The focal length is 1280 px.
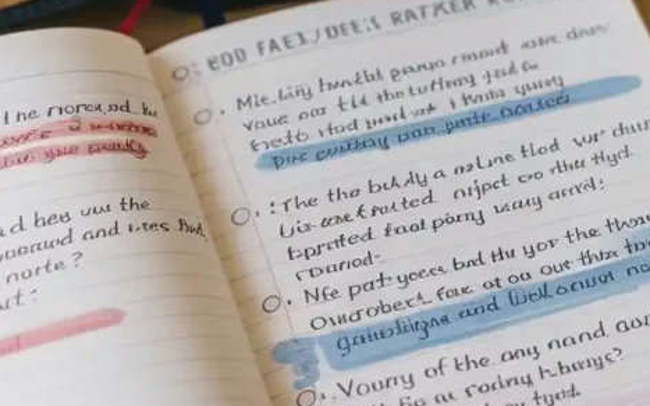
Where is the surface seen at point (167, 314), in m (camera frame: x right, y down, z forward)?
(-0.06, 0.04, 0.46)

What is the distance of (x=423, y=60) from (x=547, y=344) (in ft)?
0.46

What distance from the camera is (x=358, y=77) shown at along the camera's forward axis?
0.54m

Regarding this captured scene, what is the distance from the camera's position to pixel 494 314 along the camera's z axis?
1.57 ft

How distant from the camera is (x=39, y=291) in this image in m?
0.46

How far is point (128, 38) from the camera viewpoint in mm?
534

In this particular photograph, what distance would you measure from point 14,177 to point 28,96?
0.04 meters

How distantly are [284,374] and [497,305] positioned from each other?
8 cm

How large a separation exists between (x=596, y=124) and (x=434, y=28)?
0.08 m

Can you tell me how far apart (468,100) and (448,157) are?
30mm

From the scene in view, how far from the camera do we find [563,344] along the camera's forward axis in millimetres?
469

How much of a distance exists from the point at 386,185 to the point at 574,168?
8 cm

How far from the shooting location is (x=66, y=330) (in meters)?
0.45

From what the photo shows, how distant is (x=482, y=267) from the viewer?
19.2 inches

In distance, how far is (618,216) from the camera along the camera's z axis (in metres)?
0.50

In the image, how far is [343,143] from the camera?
1.71 feet

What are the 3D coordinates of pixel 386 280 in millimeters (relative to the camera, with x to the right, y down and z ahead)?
(23, 29, 487)

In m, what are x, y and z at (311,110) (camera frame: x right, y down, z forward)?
(-0.01, -0.04, 0.53)

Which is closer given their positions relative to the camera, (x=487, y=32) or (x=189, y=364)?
(x=189, y=364)

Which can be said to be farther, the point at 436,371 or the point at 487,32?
the point at 487,32
